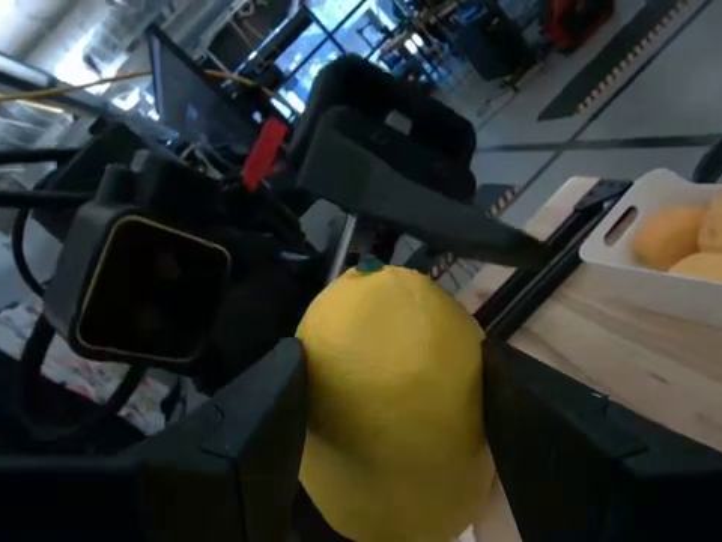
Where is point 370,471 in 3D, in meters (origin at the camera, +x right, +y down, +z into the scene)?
(0.002, 0.040, 0.097)

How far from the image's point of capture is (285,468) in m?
0.081

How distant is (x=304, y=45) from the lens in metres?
4.626

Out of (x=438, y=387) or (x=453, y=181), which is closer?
(x=438, y=387)

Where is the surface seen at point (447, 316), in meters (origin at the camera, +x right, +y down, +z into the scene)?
(0.018, 0.010, 0.102)

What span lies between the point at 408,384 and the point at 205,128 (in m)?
1.021

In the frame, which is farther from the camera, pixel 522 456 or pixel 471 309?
pixel 471 309

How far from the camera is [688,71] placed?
2.513 metres

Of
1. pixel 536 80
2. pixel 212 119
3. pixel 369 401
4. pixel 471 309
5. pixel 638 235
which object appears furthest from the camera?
pixel 536 80

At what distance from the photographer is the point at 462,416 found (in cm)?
9.6

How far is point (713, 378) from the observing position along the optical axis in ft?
1.381

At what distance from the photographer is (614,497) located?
2.33 inches

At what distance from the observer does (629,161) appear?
233.0cm

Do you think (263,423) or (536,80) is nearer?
(263,423)

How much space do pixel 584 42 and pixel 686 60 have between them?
1.381 m

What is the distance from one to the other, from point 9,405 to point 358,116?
564mm

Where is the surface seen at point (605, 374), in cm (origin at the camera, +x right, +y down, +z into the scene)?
(25.1, 10.6, 50.4)

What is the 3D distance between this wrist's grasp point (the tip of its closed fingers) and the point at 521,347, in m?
0.556

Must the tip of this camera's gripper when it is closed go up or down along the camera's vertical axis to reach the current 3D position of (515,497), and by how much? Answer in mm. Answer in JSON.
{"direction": "down", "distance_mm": 21}

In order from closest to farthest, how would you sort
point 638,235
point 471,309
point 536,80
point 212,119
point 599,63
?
point 638,235 → point 471,309 → point 212,119 → point 599,63 → point 536,80

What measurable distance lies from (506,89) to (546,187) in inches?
79.49

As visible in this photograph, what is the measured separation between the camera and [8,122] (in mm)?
3651

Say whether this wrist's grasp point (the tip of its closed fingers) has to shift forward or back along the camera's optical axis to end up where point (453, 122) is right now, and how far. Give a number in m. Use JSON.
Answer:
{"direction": "forward", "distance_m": 0.067}

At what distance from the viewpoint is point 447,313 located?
103mm

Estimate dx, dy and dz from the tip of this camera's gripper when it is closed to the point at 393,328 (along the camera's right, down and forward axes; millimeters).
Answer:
(-2, -8, -12)

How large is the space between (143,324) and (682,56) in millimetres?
3301
